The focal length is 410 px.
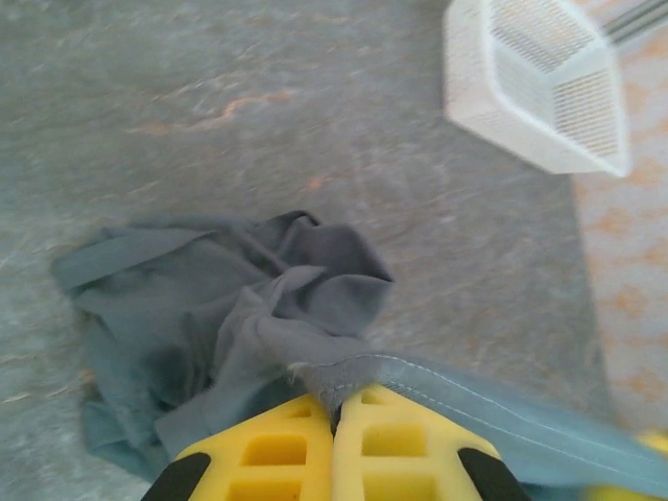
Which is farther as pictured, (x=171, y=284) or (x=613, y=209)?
(x=613, y=209)

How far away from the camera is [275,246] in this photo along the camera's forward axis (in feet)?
1.23

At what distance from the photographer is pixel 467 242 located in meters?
0.56

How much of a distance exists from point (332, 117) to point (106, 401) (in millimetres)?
357

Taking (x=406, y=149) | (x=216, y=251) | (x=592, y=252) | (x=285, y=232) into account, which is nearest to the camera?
(x=216, y=251)

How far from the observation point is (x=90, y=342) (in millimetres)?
279

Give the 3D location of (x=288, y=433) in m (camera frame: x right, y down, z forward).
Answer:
(-0.007, 0.031, 0.070)

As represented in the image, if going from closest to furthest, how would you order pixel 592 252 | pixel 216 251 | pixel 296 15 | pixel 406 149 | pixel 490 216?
pixel 216 251, pixel 296 15, pixel 406 149, pixel 490 216, pixel 592 252

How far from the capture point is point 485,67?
48.0 centimetres

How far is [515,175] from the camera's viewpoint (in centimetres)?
65.4

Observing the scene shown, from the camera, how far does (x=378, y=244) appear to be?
0.47 metres

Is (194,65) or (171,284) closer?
(171,284)

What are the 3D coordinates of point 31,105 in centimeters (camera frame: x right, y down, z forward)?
(-22.8, -11.2, 31.2)

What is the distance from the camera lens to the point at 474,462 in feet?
0.19

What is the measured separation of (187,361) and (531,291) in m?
0.53

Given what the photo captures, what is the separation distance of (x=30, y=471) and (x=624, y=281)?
86.1 centimetres

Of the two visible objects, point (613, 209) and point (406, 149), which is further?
point (613, 209)

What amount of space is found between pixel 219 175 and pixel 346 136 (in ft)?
0.54

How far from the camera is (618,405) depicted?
72.3cm

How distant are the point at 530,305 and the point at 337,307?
391mm

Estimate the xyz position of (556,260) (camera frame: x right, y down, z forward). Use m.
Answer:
(0.377, 0.015, 0.675)

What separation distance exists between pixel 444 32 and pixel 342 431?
2.237 ft

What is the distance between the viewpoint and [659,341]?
678 mm
